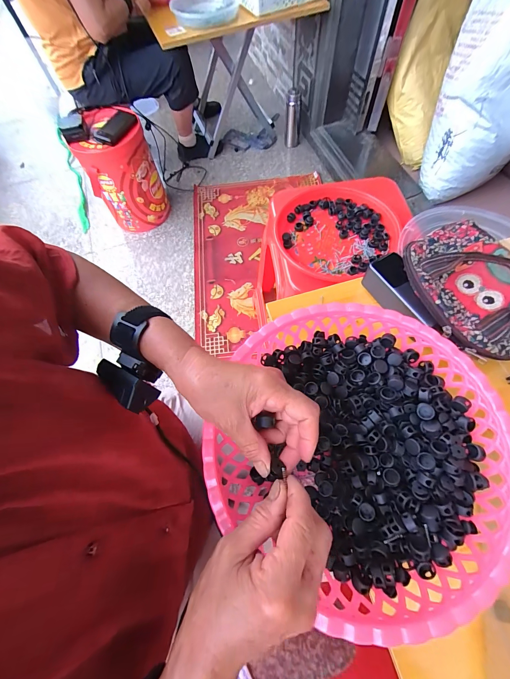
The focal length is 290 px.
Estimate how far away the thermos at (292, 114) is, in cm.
133.5
